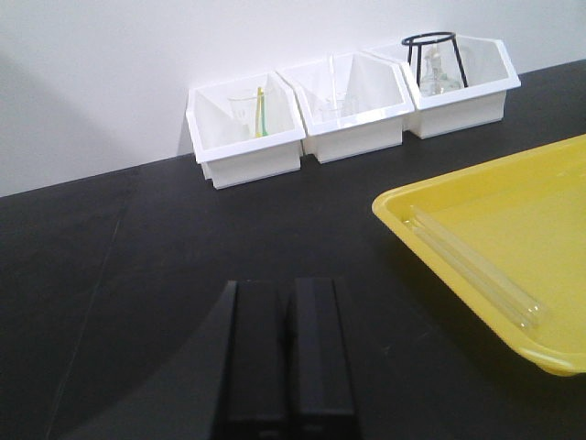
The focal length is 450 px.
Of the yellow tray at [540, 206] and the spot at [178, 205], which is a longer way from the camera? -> spot at [178, 205]
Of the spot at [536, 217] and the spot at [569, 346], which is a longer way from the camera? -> spot at [536, 217]
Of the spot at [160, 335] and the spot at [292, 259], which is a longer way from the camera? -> spot at [292, 259]
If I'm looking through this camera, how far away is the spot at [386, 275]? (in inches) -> 16
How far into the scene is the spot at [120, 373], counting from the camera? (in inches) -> 14
